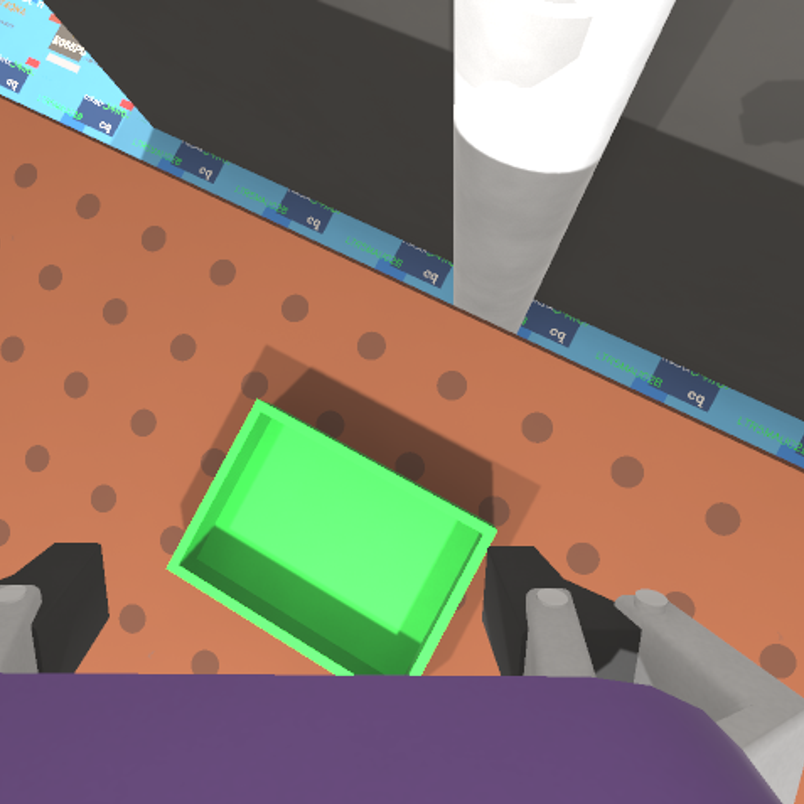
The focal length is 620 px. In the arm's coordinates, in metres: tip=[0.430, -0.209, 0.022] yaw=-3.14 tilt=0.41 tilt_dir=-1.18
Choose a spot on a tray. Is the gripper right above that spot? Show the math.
Tray: pixel (331, 548)
Spot straight below the gripper: (370, 528)
Offset right in the picture ≈ -0.014 m
Offset up in the picture ≈ -0.008 m
Picture right, in the arm's axes = (cos(yaw), sin(yaw)) = (cos(-3.14), sin(-3.14)) = (-1.000, -0.002)
Picture up, in the arm's axes = (-sin(yaw), cos(yaw)) = (0.002, -1.000)
Move = offset right × picture right + offset up × picture up = -0.014 × (-1.000, -0.002) + (-0.008) × (0.002, -1.000) = (0.014, 0.008) m
Target = tip + move = (0.430, -0.209) + (0.014, 0.008) = (0.444, -0.201) m
Distance to move = √(0.014² + 0.008²) = 0.016 m
Lined up (within 0.02 m)? 0.016 < 0.02, so yes
